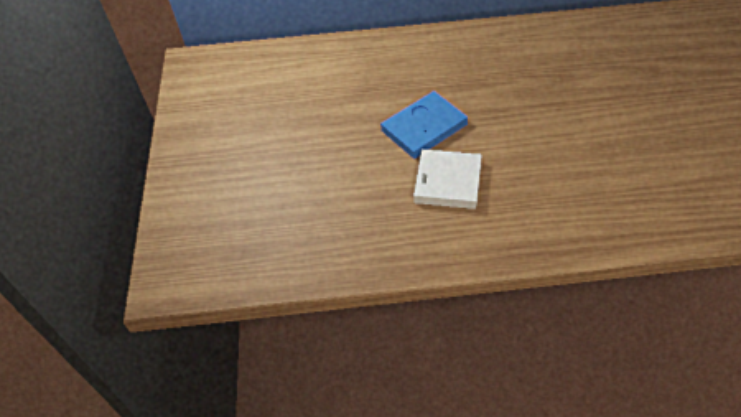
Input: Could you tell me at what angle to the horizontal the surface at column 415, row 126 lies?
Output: 2 deg
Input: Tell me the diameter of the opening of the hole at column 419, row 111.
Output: 2.7 centimeters
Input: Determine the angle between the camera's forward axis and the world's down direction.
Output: 38 deg
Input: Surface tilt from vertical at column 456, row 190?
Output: 89 deg
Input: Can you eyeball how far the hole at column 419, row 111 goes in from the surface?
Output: 0.4 centimeters
